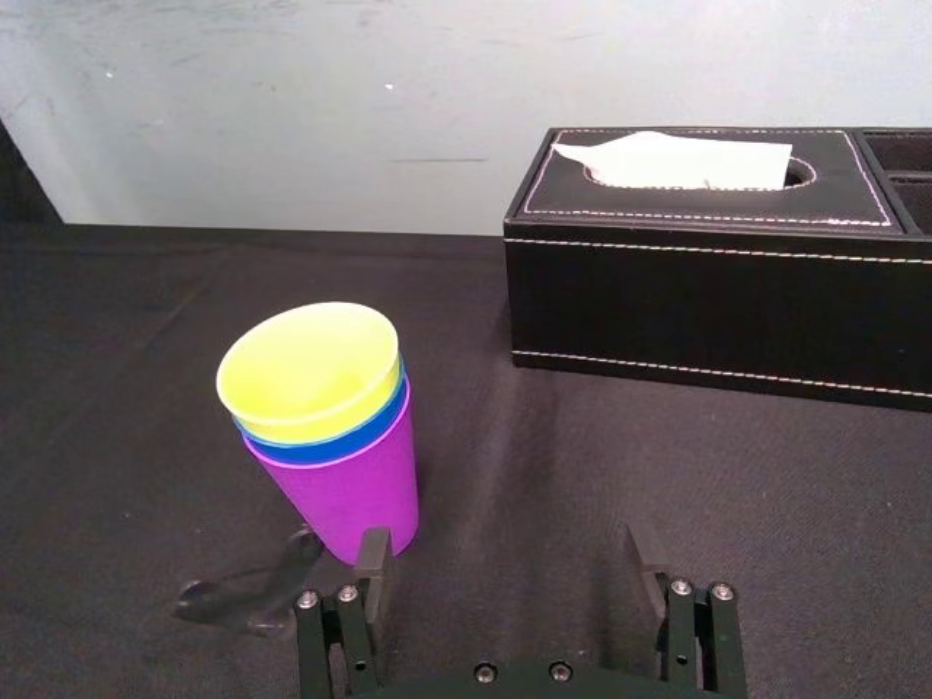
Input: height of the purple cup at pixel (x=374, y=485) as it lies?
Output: 7.8 centimetres.
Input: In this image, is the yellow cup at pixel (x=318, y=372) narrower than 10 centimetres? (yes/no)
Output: Yes.
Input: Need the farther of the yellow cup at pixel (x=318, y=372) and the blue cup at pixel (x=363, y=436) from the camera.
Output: The yellow cup.
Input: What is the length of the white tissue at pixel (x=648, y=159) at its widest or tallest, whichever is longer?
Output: 10.9 centimetres.
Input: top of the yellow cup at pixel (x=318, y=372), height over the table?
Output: 10.4 centimetres.
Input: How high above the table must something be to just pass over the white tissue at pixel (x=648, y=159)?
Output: 10.8 centimetres.
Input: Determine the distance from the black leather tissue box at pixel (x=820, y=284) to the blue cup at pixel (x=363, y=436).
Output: 20.9 centimetres.
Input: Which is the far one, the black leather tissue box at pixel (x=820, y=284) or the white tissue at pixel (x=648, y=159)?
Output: The white tissue.
